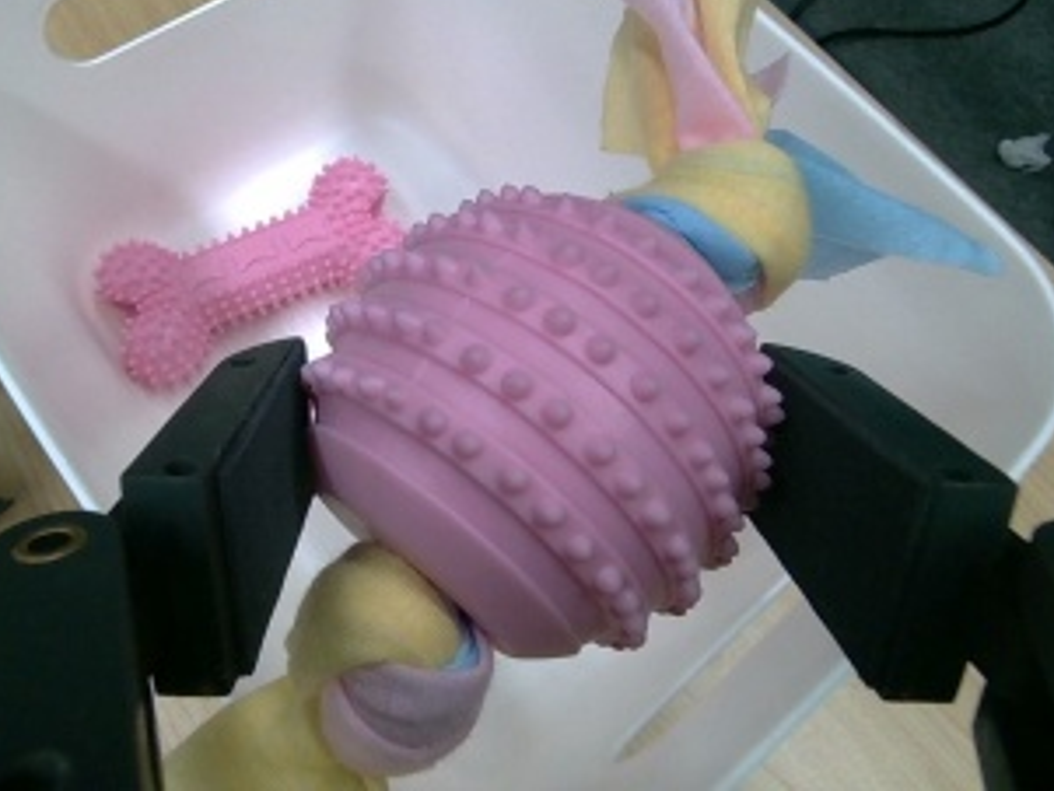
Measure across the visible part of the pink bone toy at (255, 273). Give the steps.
True size: about 10.7 cm
Endpoints: (121, 326), (392, 220)
Apparent size = sqrt((392 - 121)^2 + (326 - 220)^2) = 291 px
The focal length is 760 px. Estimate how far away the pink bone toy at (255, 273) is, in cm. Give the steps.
Depth = focal length * true size / apparent size = 760 * 10.7 / 291 = 27.9 cm
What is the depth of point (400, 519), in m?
0.08
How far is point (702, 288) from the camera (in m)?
0.08
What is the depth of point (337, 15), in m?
0.29
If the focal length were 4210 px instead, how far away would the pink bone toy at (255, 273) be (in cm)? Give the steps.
Depth = focal length * true size / apparent size = 4210 * 10.7 / 291 = 154.8 cm
